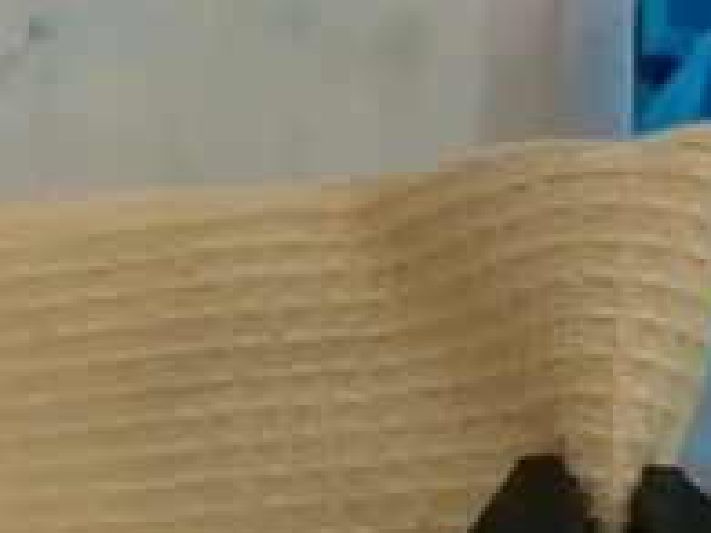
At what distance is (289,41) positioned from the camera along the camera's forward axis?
0.331m

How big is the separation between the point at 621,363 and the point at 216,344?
54mm

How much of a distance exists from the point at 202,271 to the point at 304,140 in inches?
6.84

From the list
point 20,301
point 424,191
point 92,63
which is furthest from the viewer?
point 92,63

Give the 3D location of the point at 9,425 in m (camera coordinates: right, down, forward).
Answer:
(-0.042, 0.020, 0.152)

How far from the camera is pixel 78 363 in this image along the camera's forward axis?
0.150 meters

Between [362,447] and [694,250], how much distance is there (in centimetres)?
4.4

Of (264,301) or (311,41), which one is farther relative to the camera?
(311,41)

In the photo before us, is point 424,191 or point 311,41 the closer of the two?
point 424,191

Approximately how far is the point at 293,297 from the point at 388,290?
12 millimetres

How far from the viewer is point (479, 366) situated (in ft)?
0.408

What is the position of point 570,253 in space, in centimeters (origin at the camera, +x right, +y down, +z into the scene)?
(2.2, -0.1, 11.6)

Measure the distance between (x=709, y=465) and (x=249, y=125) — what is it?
0.147 m

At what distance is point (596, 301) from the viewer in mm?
113

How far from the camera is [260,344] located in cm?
14.1

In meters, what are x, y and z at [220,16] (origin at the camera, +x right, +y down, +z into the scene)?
(-0.035, -0.067, 0.328)

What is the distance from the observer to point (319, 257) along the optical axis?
14.0cm

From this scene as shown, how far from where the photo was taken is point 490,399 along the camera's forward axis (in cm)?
12.2

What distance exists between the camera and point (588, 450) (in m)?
0.105

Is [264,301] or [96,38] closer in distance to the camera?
[264,301]

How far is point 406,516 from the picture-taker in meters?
0.128

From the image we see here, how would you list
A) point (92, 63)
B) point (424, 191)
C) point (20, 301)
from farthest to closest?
point (92, 63)
point (20, 301)
point (424, 191)
